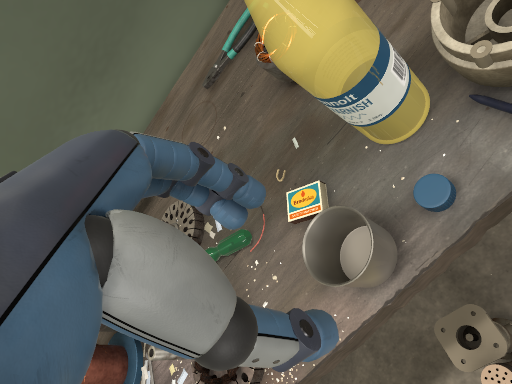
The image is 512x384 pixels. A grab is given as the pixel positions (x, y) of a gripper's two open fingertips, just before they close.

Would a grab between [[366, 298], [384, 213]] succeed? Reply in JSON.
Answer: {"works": true}

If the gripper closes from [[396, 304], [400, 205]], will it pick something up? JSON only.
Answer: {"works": false, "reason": "slips"}

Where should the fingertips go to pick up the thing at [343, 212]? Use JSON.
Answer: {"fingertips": [[338, 294], [365, 206]]}

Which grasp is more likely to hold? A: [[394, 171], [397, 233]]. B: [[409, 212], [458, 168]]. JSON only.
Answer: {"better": "B", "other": "misses"}

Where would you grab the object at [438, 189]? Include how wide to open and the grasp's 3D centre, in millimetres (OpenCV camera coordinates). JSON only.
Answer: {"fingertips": [[416, 217], [458, 171]], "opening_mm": 56, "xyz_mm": [171, 3, 354]}

